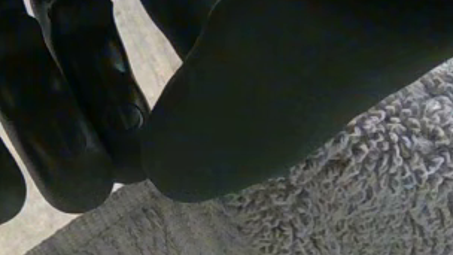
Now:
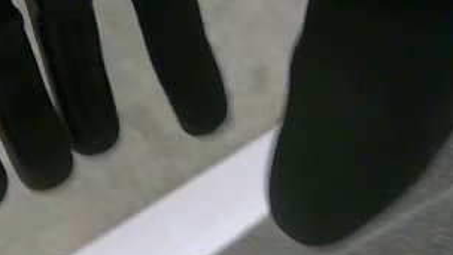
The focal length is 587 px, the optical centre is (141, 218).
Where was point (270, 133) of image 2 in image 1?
hidden
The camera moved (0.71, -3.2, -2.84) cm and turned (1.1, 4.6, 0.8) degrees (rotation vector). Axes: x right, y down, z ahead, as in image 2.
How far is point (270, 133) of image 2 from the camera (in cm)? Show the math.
Same point in image 1: hidden, so can't triangulate
Estimated depth ~ 79.1 cm
